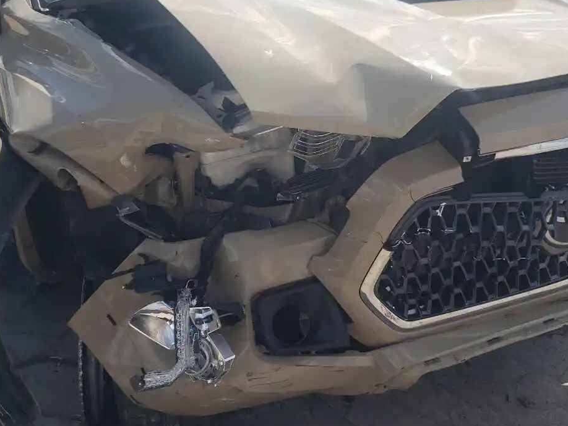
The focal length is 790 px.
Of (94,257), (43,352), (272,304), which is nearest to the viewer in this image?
(272,304)

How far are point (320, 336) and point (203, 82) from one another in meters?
0.73

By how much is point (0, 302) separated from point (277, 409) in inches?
58.6

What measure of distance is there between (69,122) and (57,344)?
57.7 inches

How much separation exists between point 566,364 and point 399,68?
1.82 metres

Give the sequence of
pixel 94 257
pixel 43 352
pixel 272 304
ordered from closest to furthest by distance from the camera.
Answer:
pixel 272 304
pixel 94 257
pixel 43 352

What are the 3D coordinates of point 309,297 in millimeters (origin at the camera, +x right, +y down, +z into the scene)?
(66, 213, 2015)

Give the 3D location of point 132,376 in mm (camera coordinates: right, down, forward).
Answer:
(-399, 430, 2105)

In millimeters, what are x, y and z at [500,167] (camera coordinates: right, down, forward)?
(583, -122, 2108)

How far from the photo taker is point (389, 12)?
2.16 m

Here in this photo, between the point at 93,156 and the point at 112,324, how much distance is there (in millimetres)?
454

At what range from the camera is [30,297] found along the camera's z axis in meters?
3.62

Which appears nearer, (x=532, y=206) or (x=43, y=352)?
(x=532, y=206)

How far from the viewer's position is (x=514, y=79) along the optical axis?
1911 mm

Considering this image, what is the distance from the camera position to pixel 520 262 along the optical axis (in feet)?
6.95

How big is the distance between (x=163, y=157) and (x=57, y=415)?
48.7 inches

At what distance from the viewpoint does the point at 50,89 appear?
2179mm

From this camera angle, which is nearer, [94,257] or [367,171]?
[367,171]

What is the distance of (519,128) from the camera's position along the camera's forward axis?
1901mm

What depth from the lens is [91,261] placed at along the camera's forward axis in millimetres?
2388

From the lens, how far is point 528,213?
6.84ft

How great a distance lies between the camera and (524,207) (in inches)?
81.9
